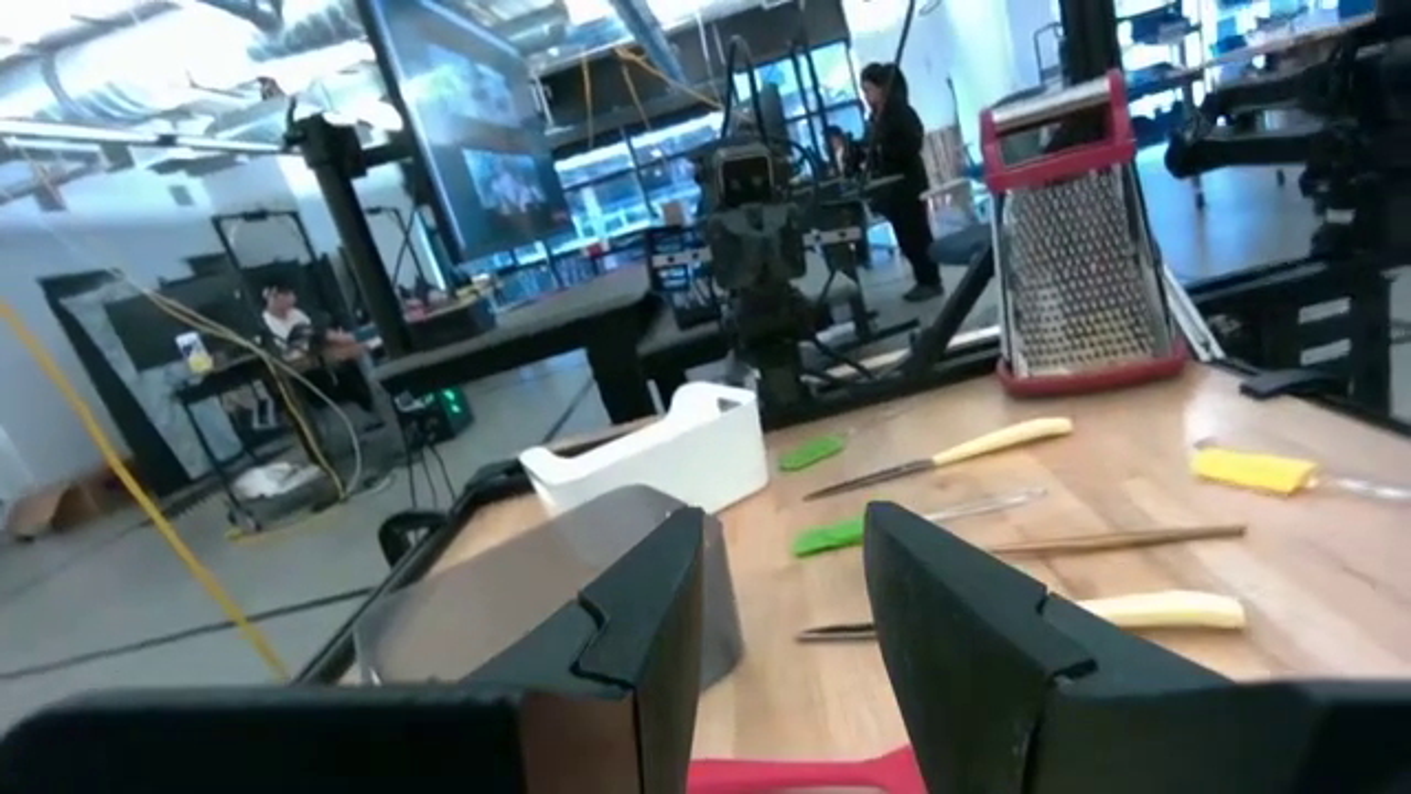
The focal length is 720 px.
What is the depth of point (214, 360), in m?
4.089
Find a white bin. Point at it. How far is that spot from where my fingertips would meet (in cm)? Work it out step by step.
Where the fingertips would meet: at (777, 529), depth ~ 11.0 cm
White bin: at (693, 455), depth ~ 58.2 cm
Forward = object depth - fingertip depth = 58.2 - 11.0 = 47.2 cm
Right of the fingertips ~ -2.5 cm
Down from the fingertips ~ 2.2 cm
Distance = sqrt(forward**2 + right**2 + down**2) = sqrt(47.2**2 + (-2.5)**2 + 2.2**2) = 47.3 cm
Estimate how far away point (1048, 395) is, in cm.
63.3
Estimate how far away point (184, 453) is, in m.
4.652
